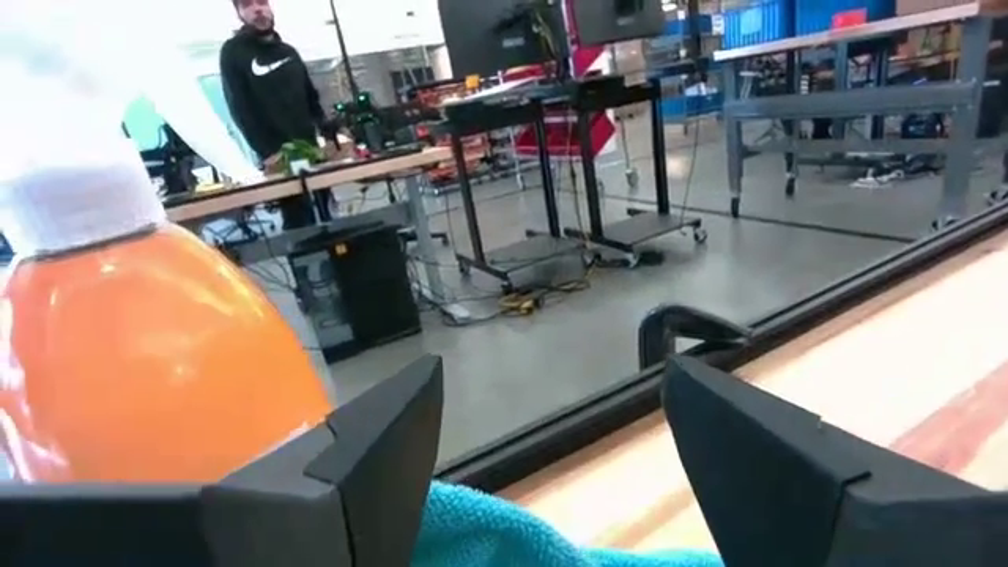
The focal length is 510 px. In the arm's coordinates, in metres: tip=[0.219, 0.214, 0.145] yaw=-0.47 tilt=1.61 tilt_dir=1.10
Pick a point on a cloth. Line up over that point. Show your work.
Cloth: at (520, 541)
Where the gripper would land: below the image
Gap right in the image: about -0.014 m
Gap up in the image: about 0.019 m
Image right, in the arm's axes = (cos(yaw), sin(yaw)) = (cos(-0.47), sin(-0.47)) = (0.892, -0.453)
Image up, in the arm's axes = (-sin(yaw), cos(yaw)) = (0.453, 0.892)
Move = gap right * image right + gap up * image up = -0.014 * (0.892, -0.453) + 0.019 * (0.453, 0.892) = (-0.004, 0.023) m
New position = tip + move = (0.219, 0.214) + (-0.004, 0.023) = (0.215, 0.237) m
Distance to move = sqrt((-0.004)^2 + 0.023^2) = 0.023 m
Lined up already (within 0.02 m)? 0.023 >= 0.02, so no
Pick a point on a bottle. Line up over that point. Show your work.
Bottle: at (144, 363)
Where the gripper would land: below the image
Gap right in the image: about -0.098 m
Gap up in the image: about 0.013 m
Image right, in the arm's axes = (cos(yaw), sin(yaw)) = (cos(-0.47), sin(-0.47)) = (0.892, -0.453)
Image up, in the arm's axes = (-sin(yaw), cos(yaw)) = (0.453, 0.892)
Move = gap right * image right + gap up * image up = -0.098 * (0.892, -0.453) + 0.013 * (0.453, 0.892) = (-0.082, 0.056) m
New position = tip + move = (0.219, 0.214) + (-0.082, 0.056) = (0.137, 0.270) m
Distance to move = sqrt((-0.082)^2 + 0.056^2) = 0.099 m
Lined up already (within 0.02 m)? 0.099 >= 0.02, so no
